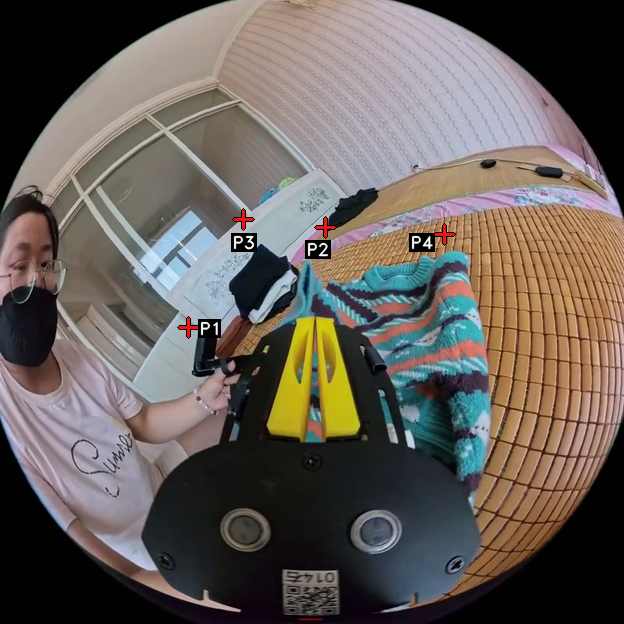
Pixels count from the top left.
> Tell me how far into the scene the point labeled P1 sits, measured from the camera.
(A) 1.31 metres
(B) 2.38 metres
(A)
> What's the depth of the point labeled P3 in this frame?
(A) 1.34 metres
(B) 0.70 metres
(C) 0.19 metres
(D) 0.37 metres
(A)
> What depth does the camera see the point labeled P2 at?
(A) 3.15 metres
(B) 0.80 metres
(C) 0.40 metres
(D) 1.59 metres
(D)
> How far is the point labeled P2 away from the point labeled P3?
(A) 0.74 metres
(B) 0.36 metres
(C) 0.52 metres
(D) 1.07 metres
(A)
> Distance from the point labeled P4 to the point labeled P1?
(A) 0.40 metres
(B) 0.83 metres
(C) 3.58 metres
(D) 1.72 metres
(D)
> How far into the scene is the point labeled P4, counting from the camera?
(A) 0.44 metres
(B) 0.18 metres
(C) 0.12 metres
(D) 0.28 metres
(A)
